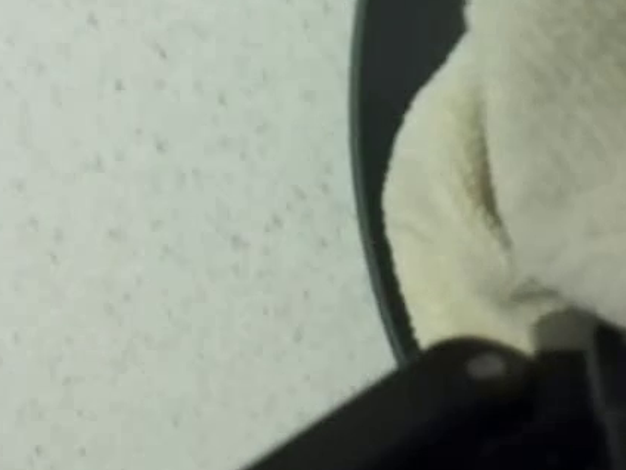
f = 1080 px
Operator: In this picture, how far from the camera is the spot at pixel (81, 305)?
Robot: about 31.2 cm
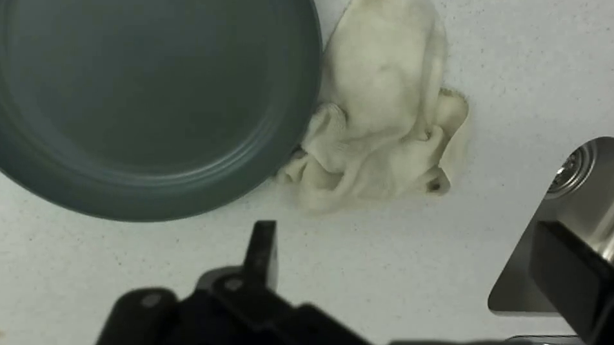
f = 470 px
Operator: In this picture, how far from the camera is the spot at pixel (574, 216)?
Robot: about 58.7 cm
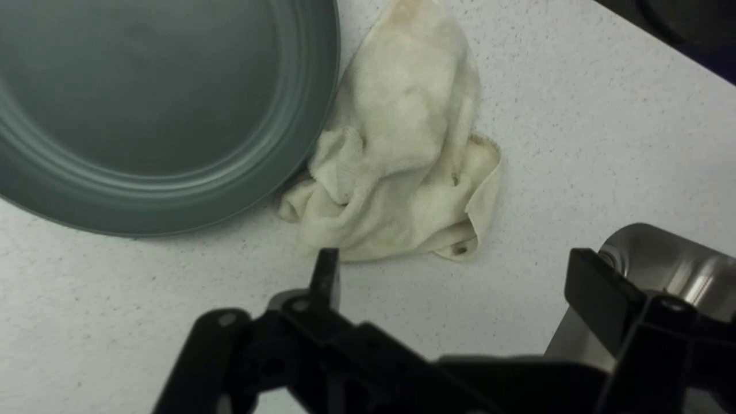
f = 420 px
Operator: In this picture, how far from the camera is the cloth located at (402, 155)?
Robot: about 30.3 cm
